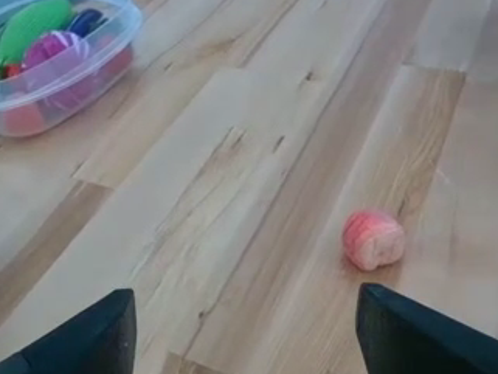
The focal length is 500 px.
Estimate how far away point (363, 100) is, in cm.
33.8
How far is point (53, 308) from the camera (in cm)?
26.4
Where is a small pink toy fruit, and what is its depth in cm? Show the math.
Location: (373, 238)
Edges: (343, 240), (404, 240)
Apparent size = 404 − 343 = 61 px
Actual size ≈ 2.7 cm
Depth = focal length × actual size / apparent size = 500 × 2.7 / 61 = 22.1 cm
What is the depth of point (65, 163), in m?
0.35
